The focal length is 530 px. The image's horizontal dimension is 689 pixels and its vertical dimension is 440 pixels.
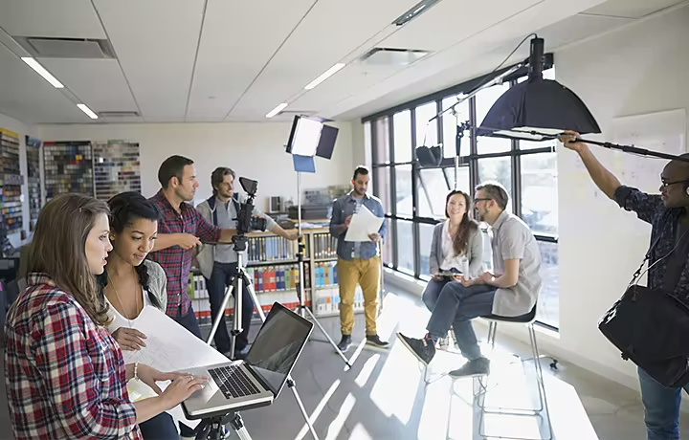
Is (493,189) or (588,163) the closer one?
(588,163)

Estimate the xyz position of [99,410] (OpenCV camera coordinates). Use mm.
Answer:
(-579, 450, 1240)

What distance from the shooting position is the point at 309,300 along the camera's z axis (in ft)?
18.5

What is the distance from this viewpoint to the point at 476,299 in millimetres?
3242

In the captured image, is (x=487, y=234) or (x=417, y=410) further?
(x=487, y=234)

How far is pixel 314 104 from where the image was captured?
666 centimetres

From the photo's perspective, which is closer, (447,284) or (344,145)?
(447,284)

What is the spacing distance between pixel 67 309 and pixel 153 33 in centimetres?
245

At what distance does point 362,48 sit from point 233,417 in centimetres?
279

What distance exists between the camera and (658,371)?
6.25ft

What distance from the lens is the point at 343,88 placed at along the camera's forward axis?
554 cm

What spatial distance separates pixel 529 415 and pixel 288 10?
2805 millimetres

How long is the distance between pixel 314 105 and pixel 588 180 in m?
3.79

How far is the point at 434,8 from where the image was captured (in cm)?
292

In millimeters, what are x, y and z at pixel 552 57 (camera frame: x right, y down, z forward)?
(1670, -1302, 4219)

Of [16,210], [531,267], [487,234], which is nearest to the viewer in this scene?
[531,267]

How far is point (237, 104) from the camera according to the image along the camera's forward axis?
6.46m

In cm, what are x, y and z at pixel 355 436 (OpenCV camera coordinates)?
(6, 126, 306)

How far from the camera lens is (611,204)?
3707mm

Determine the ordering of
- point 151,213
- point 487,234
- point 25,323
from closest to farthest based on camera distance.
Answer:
1. point 25,323
2. point 151,213
3. point 487,234

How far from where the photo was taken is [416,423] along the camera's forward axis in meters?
3.23

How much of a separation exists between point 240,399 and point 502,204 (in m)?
2.28

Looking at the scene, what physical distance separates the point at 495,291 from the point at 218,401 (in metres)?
2.09
